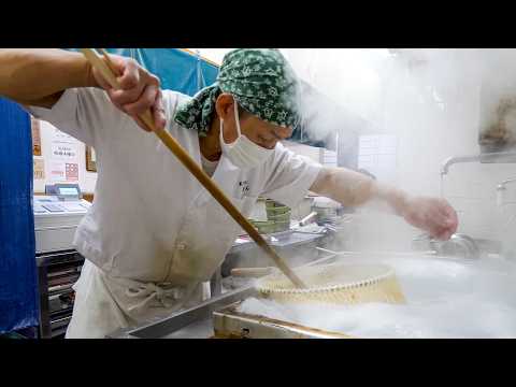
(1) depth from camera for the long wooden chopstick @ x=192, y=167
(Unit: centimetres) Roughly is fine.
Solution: 94 cm
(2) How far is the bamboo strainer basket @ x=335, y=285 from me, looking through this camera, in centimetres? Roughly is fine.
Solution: 101 cm
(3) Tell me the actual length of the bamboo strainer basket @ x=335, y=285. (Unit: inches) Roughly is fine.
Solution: 13 in
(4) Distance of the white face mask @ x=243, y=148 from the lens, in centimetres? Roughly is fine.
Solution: 123 cm
